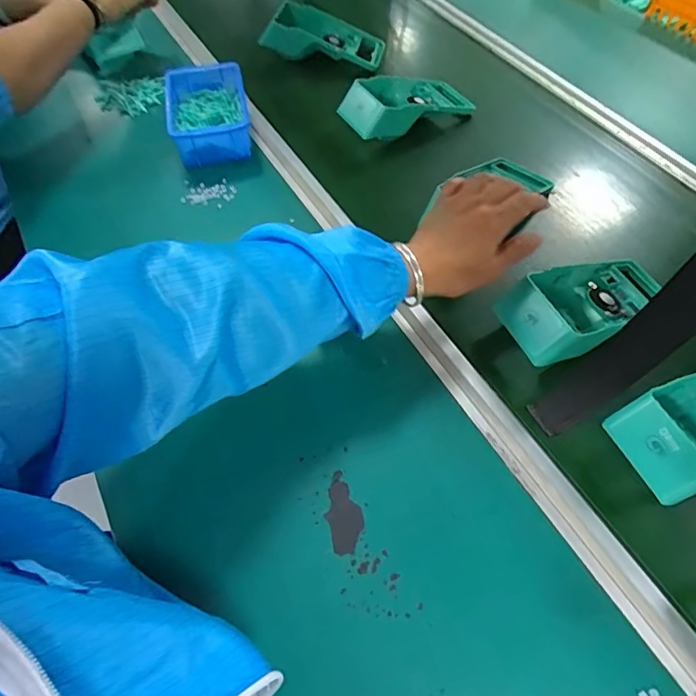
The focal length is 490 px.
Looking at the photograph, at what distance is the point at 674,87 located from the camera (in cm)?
119.9

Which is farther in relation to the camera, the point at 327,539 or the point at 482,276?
the point at 482,276

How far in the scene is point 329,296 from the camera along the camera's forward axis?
369 mm

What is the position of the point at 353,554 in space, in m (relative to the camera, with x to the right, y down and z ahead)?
(0.005, 0.157, 0.370)

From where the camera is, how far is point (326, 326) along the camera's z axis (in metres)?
0.378

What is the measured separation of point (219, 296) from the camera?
1.040 feet

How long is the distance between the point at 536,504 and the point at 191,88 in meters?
0.643

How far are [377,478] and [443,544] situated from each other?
0.234 ft

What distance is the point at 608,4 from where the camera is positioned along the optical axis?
0.981m

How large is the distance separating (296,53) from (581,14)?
0.757 m

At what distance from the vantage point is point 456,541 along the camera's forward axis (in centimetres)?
37.9

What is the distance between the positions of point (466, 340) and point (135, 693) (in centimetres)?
38.4

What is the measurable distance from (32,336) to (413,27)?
104.8 cm

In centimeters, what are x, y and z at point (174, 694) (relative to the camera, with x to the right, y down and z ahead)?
(-7.9, 15.8, 22.2)

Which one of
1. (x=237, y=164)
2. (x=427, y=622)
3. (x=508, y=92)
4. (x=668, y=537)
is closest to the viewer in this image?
(x=427, y=622)

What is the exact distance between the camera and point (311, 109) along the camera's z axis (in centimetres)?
78.4

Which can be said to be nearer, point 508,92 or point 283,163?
point 283,163

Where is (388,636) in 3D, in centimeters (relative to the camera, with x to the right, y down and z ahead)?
(2.8, 20.2, 34.0)

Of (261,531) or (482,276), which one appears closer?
(261,531)

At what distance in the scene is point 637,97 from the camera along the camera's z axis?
51.54 inches

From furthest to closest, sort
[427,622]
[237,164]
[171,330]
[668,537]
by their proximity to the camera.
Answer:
[237,164]
[668,537]
[427,622]
[171,330]

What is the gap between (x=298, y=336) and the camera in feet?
1.223

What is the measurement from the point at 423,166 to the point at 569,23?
2.490 feet
